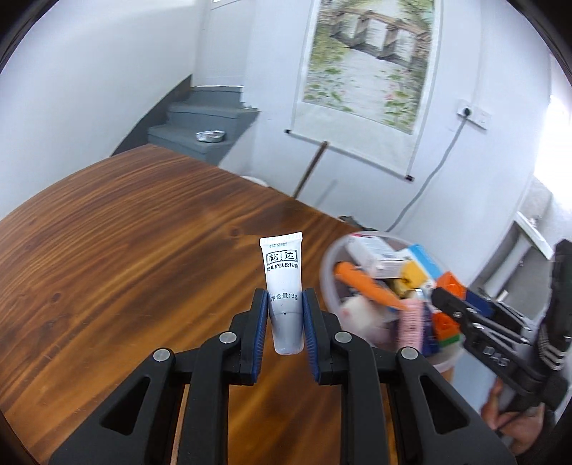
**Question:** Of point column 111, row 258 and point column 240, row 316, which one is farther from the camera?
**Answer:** point column 111, row 258

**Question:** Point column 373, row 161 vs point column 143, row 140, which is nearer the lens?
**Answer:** point column 373, row 161

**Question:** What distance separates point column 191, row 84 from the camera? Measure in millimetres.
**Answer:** 1580 mm

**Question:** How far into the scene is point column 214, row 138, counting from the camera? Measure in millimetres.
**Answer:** 1238 mm

